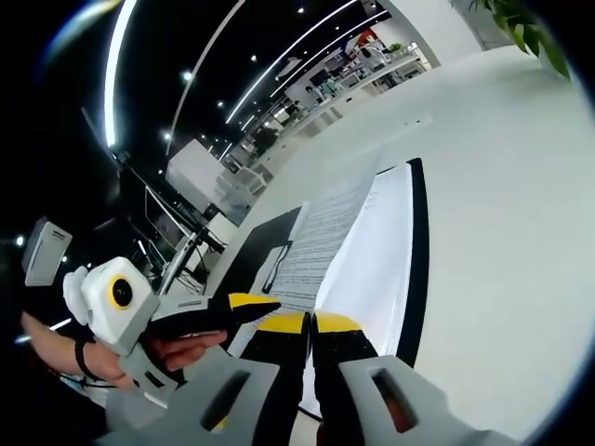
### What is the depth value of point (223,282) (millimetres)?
459

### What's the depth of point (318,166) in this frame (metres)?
0.543

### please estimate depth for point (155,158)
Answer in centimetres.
335.2

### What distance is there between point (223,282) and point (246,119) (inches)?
216.0

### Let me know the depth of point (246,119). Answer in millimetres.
4720

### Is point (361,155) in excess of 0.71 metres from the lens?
No

